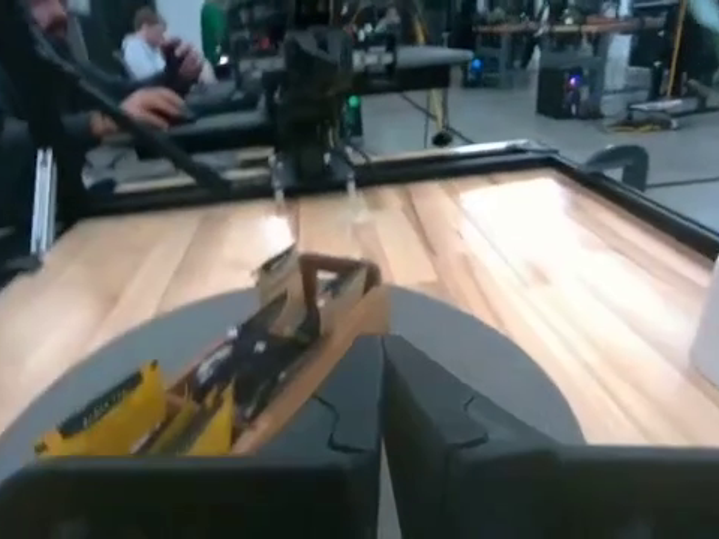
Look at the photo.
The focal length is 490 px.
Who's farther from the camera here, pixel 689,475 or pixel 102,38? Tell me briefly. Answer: Pixel 102,38, it's more distant.
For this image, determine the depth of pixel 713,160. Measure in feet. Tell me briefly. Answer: Around 11.3 feet.
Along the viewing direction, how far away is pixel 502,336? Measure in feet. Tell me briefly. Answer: The depth is 1.2 feet.
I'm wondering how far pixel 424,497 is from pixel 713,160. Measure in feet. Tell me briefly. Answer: The distance is about 13.9 feet.
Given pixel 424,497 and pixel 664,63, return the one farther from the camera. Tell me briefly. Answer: Pixel 664,63, I'd say.
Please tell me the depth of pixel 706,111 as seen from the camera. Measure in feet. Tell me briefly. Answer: Around 14.9 feet.
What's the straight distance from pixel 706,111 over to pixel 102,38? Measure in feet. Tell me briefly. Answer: I get 17.8 feet.
